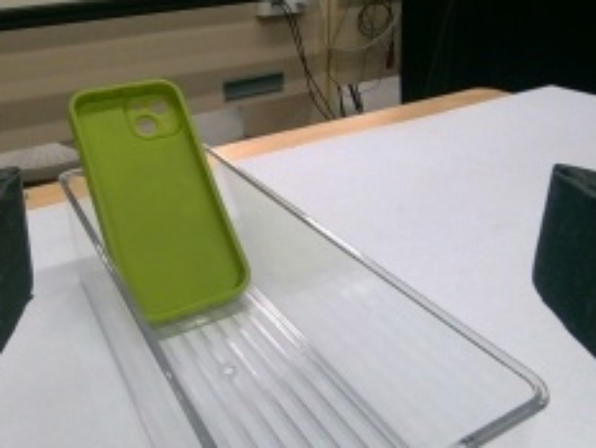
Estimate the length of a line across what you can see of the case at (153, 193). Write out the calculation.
Real size ≈ 15.3 cm
Endpoints: (113, 87), (198, 312)
Size in the image = sqrt((198 - 113)^2 + (312 - 87)^2) = 241 px
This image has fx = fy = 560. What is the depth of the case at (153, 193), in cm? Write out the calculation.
Distance from the camera = focal length * real size / size in the image = 560 * 15.3 / 241 = 35.6 cm
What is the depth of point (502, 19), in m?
1.516
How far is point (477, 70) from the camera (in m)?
1.554
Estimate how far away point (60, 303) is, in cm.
33.4
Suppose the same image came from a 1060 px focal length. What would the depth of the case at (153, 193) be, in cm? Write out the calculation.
Distance from the camera = focal length * real size / size in the image = 1060 * 15.3 / 241 = 67.3 cm
